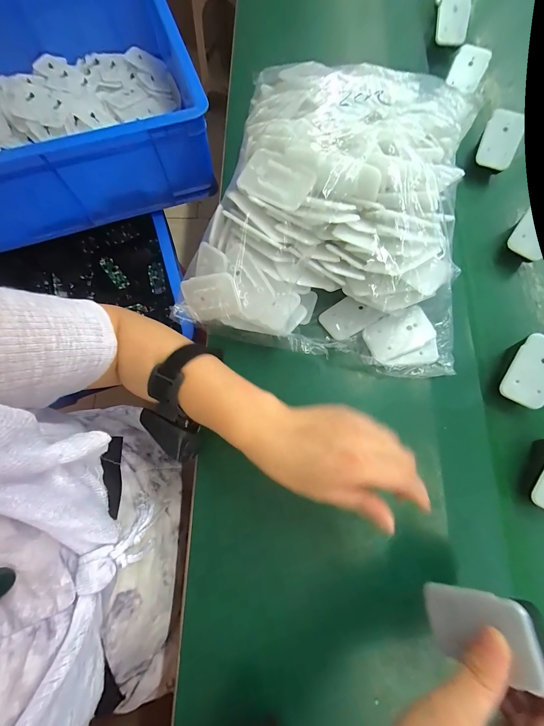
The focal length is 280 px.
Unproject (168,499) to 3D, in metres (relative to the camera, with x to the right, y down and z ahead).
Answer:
(-0.124, 0.164, 0.341)

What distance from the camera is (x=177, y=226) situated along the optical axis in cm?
119.2

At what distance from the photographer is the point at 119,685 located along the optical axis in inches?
11.48

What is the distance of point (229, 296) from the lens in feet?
0.949

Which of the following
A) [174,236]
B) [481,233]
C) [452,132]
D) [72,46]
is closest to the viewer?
[452,132]

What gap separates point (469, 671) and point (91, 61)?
90.1 cm

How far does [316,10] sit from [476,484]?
90.3cm

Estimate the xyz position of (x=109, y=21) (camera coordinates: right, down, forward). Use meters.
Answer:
(-0.256, -0.539, 0.450)

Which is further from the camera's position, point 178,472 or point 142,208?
point 142,208

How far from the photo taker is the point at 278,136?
0.853ft

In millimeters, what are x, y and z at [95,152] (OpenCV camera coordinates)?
(-236, -281, 382)

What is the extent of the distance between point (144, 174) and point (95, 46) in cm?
27.0

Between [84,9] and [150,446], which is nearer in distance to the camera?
[150,446]

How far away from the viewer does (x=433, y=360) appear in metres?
0.300

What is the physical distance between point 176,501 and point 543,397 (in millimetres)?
411

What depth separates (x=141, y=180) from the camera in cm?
44.9

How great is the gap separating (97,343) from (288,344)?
0.174 m

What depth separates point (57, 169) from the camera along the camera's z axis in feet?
1.266

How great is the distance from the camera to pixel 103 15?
44.0cm

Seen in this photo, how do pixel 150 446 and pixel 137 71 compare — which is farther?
pixel 137 71

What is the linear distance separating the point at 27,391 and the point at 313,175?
0.278 meters

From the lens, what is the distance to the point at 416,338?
0.983 feet

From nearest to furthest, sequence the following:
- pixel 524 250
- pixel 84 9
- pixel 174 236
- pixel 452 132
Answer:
pixel 452 132
pixel 524 250
pixel 84 9
pixel 174 236
